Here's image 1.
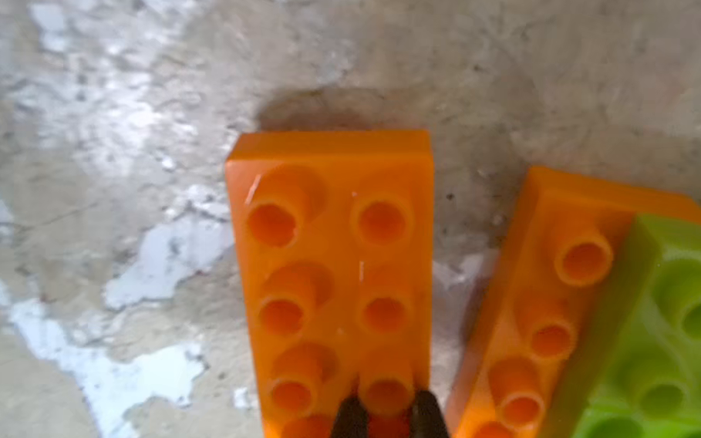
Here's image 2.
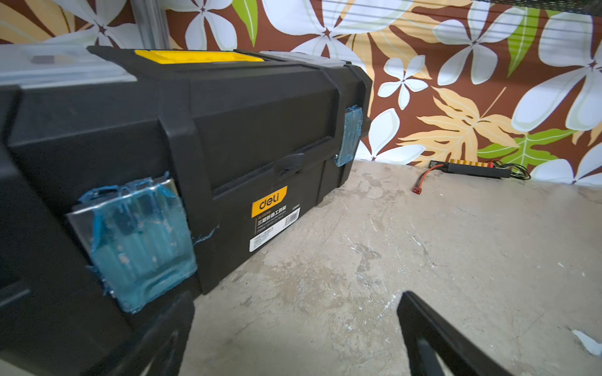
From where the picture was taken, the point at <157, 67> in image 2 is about fifteen centimetres away.
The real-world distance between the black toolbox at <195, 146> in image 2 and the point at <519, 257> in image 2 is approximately forty-two centimetres.
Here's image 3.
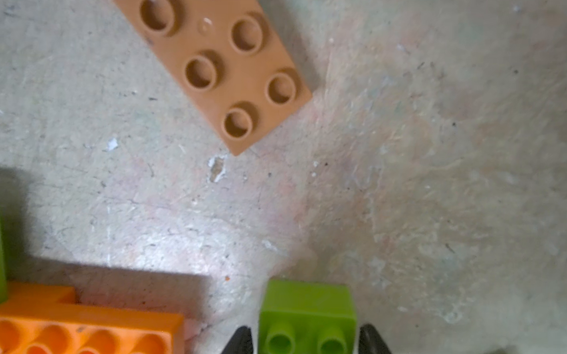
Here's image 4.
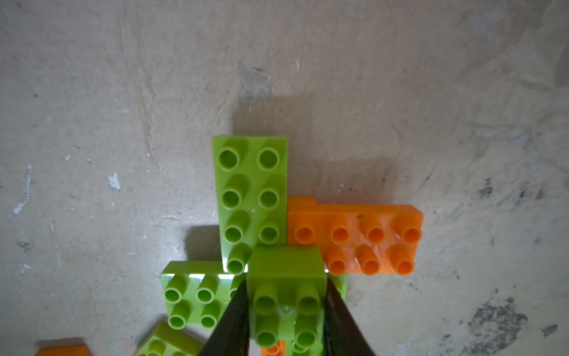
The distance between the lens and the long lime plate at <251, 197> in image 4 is nine centimetres.
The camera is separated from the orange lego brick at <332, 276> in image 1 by nine centimetres.
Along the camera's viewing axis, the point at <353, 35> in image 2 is thirty-nine centimetres out.
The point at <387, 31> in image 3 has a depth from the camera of nine centimetres.
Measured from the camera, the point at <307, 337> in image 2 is nineteen centimetres away.
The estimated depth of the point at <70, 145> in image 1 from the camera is nine centimetres.
